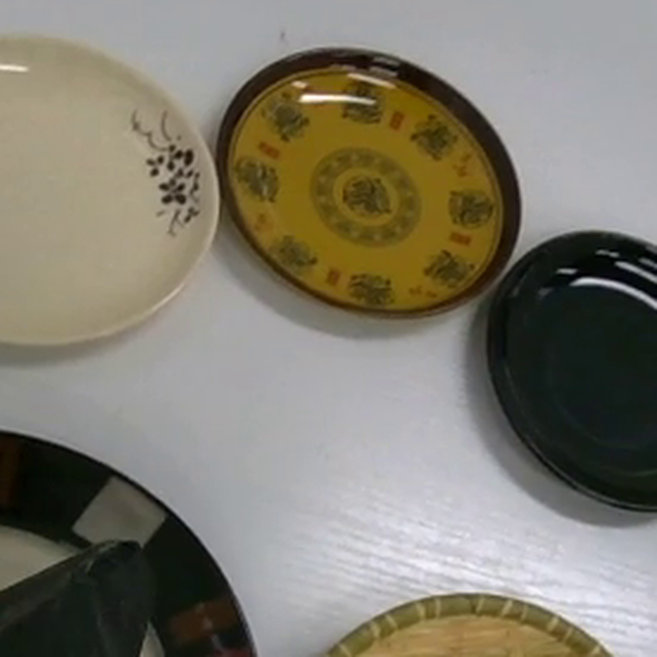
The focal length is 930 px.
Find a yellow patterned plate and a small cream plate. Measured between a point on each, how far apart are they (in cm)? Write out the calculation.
Yellow patterned plate: pixel (370, 182), depth ≈ 45.5 cm
Small cream plate: pixel (22, 186), depth ≈ 39.4 cm
Gap across the image ≈ 14.4 cm
Depth gap = 45.5 - 39.4 = 6.1 cm
Straight-line distance = √(gap across the image² + depth gap²) = √(14.4² + 6.1²) = 15.6 cm
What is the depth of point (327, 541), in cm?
39.3
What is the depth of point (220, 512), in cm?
38.2
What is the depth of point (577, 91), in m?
0.529
